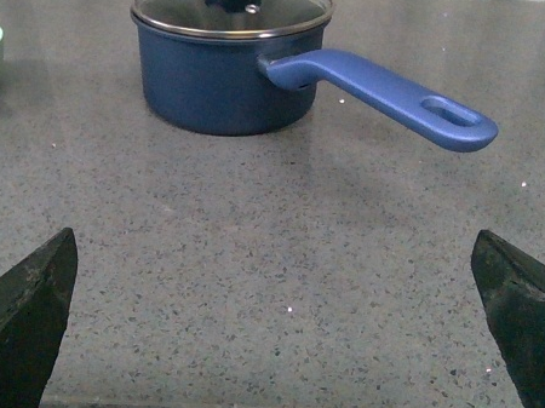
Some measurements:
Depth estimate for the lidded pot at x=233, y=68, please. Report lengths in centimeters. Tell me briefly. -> The lidded pot at x=233, y=68 sits about 36.0 centimeters away.
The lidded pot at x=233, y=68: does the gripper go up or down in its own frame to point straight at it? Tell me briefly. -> It's down.
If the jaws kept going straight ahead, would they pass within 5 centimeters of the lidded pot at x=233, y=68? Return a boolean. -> false
